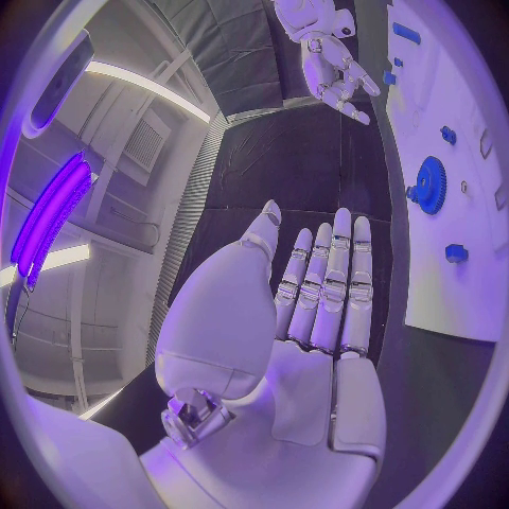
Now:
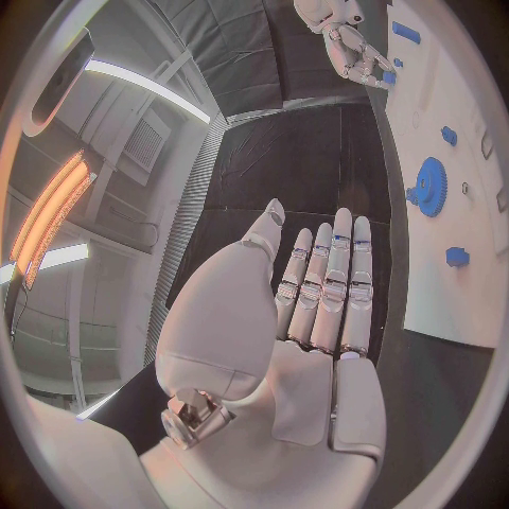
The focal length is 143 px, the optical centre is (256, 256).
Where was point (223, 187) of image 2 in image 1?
[223, 186]
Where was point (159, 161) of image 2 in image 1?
[159, 161]
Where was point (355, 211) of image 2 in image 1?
[356, 210]
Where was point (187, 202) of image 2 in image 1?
[188, 201]
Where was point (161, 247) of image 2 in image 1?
[162, 247]
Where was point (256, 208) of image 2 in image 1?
[256, 207]
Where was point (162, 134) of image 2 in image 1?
[162, 133]
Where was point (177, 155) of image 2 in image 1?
[177, 155]
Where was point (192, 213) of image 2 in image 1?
[193, 213]
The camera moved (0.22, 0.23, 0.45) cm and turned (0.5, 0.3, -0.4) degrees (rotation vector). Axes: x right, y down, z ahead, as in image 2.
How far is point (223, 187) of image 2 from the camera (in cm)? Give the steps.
Match in image 1: (223, 186)
Lens distortion: too large to triangulate
Estimated depth ≈ 108.7 cm
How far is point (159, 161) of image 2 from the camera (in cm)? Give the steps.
Match in image 1: (159, 161)
Lens distortion: too large to triangulate
Estimated depth ≈ 180.9 cm
